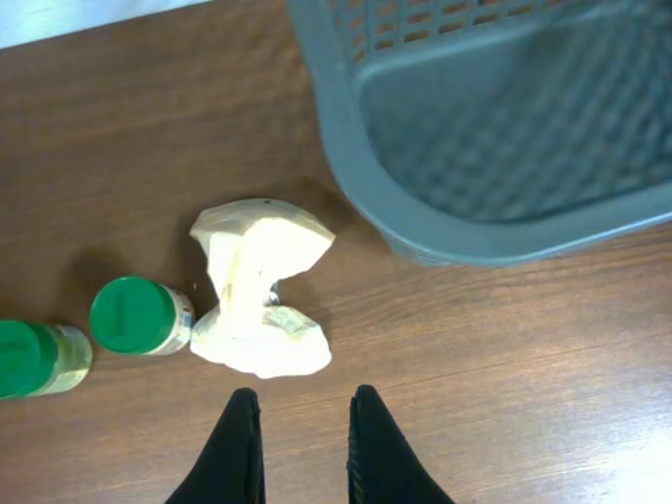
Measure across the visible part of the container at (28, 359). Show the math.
Physical size: about 6.1 cm
Opposite edges: (29, 322), (29, 395)
Size in the image = 395 - 322 = 73 px
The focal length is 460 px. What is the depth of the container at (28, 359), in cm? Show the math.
Distance = focal length * physical size / size in the image = 460 * 6.1 / 73 = 38.4 cm
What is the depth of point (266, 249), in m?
0.41
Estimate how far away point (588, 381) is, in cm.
42.6
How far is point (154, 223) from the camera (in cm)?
49.0
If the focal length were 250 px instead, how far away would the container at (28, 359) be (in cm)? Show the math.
Distance = focal length * physical size / size in the image = 250 * 6.1 / 73 = 20.9 cm
